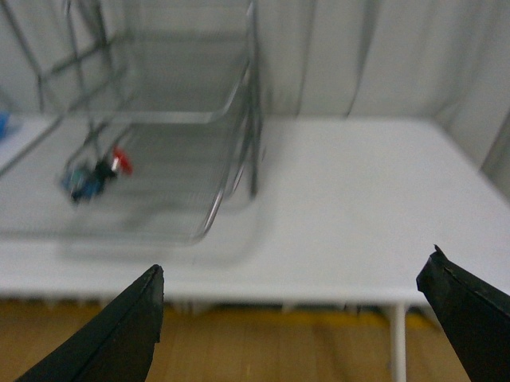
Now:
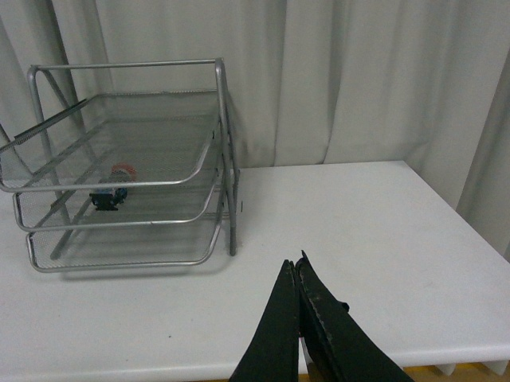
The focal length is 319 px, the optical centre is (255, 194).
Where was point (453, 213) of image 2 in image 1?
[477, 172]
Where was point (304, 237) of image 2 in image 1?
[324, 184]
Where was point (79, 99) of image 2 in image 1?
[108, 35]
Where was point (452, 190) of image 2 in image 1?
[478, 150]
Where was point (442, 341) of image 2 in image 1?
hidden
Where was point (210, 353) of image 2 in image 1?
[231, 278]
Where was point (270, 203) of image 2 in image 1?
[292, 151]
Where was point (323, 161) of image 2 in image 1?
[348, 113]
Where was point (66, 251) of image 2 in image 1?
hidden
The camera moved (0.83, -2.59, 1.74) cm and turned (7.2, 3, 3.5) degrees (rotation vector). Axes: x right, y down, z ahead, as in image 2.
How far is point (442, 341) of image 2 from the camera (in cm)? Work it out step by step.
Same point in image 1: hidden, so can't triangulate
Estimated depth ≈ 36.1 cm
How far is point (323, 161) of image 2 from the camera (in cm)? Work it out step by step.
Same point in image 1: (348, 113)
Lens distortion: small
Without the rotation = (348, 113) rotated by (-7.2, -3, -3.5) degrees = (324, 151)
Parallax in y = 151 - 161 = -10 px
Pixels from centre = 151 - 194 = -43 px
Depth = (focal length * move down - pixels from centre * move ahead) / parallax = (319 * (-2.59) - (-43) * 1.74) / (-10) = (-826.21 - (-74.82)) / (-10) = -751.39 / (-10) = 75.1 cm
